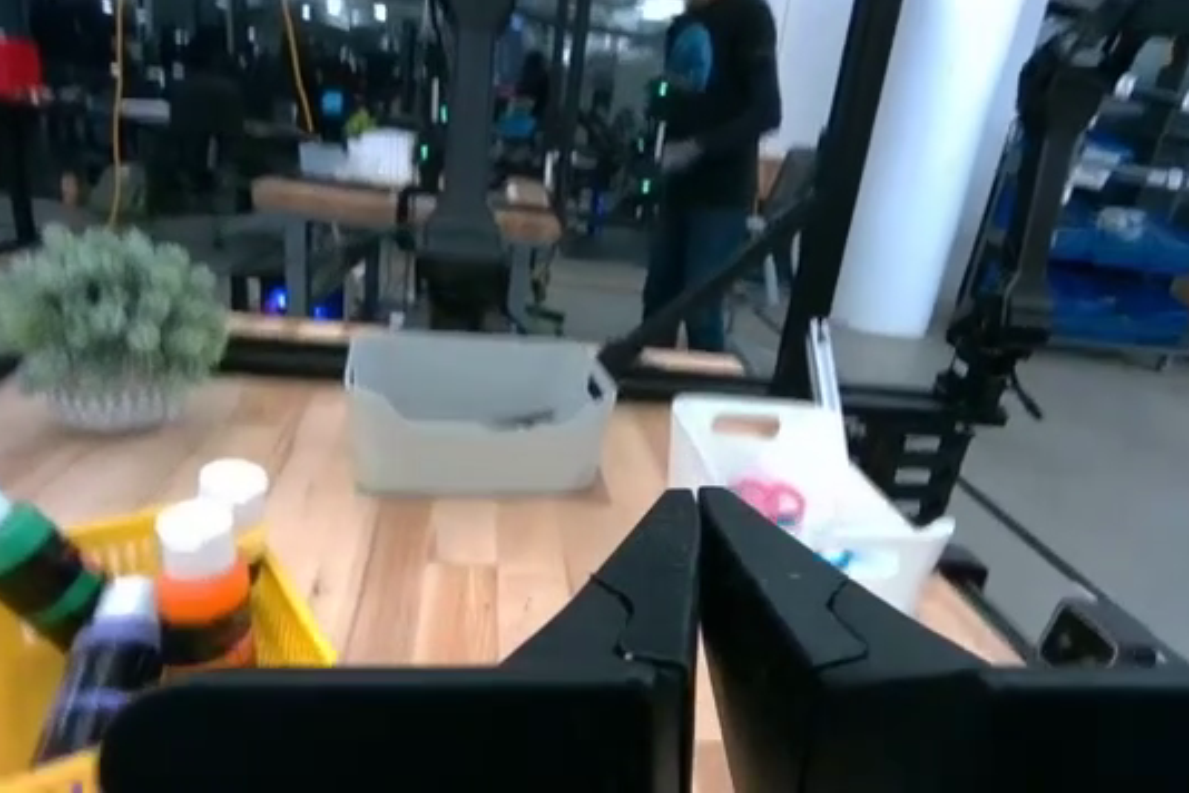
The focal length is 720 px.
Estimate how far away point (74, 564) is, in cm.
31.5
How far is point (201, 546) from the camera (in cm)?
27.6
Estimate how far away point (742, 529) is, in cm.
8.9
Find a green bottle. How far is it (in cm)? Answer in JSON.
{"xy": [14, 555], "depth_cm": 29.6}
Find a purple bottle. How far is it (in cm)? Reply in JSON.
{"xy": [112, 662], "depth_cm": 28.2}
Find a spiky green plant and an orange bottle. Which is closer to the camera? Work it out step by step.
Spiky green plant: pixel (103, 306), depth ≈ 48.1 cm
Orange bottle: pixel (205, 622), depth ≈ 28.5 cm
Compare the depths: 28.5 < 48.1
Closer: orange bottle
